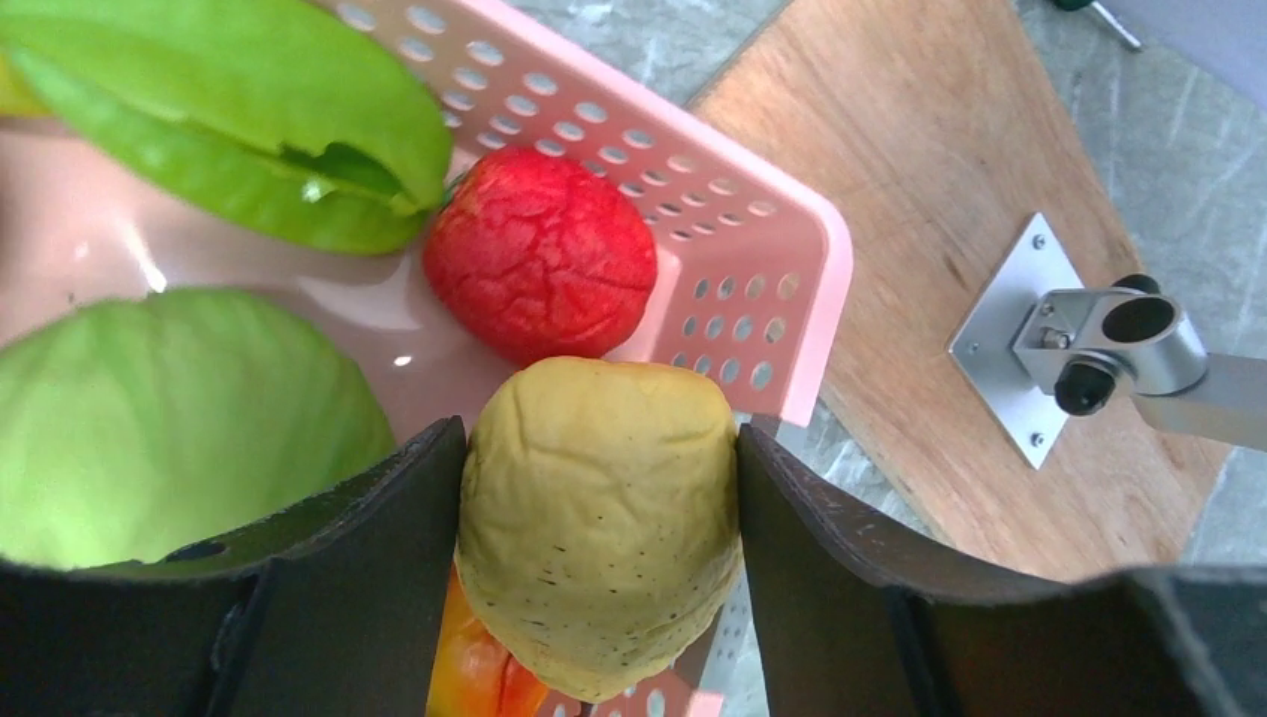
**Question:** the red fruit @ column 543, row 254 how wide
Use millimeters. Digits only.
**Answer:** 62

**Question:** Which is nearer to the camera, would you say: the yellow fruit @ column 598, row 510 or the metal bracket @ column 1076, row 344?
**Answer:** yellow fruit

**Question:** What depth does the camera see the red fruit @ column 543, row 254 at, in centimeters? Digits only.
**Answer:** 17.0

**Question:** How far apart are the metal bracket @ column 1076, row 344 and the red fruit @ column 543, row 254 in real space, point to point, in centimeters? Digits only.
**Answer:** 27.1

